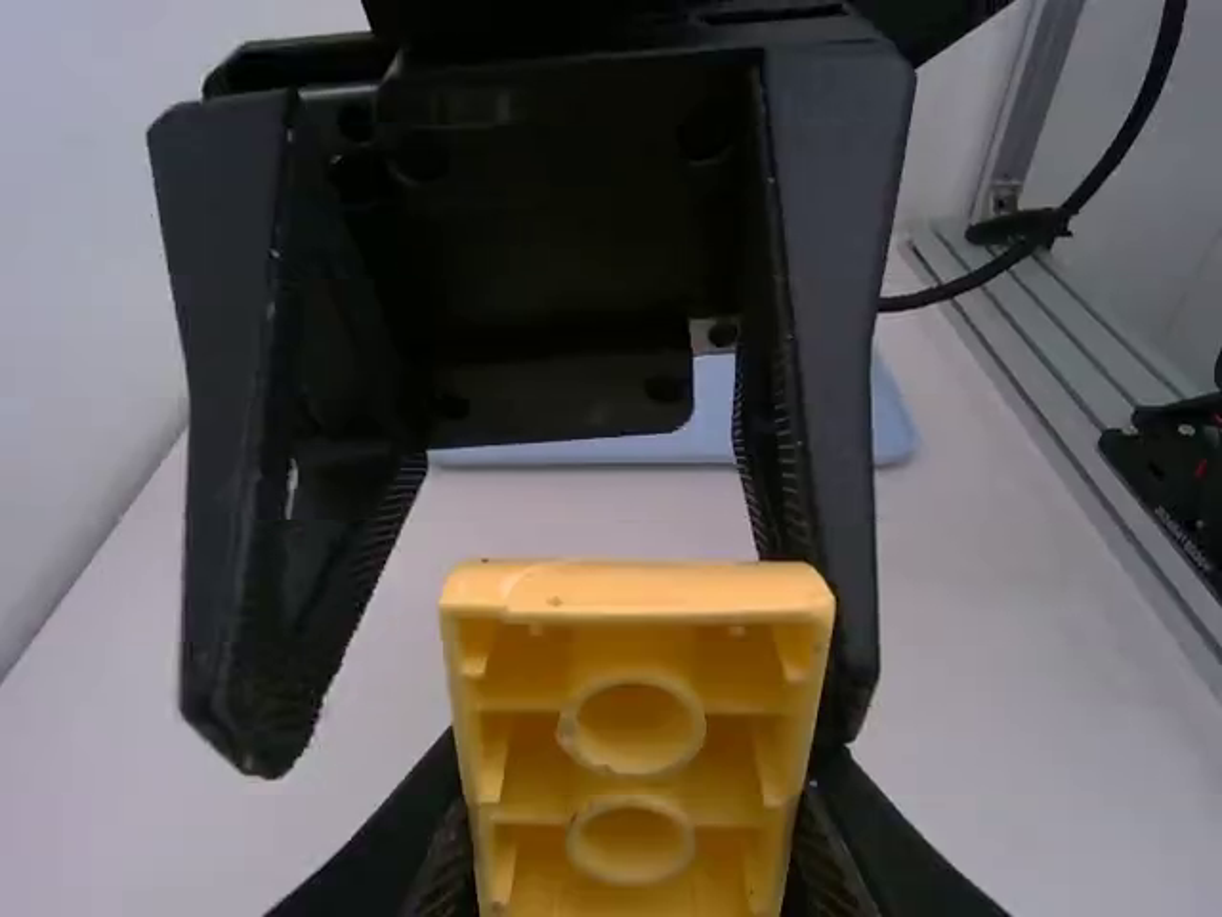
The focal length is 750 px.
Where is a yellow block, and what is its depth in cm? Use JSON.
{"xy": [634, 734], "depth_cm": 7.0}
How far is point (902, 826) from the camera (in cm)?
6.2
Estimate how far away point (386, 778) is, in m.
0.368
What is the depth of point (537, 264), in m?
0.120
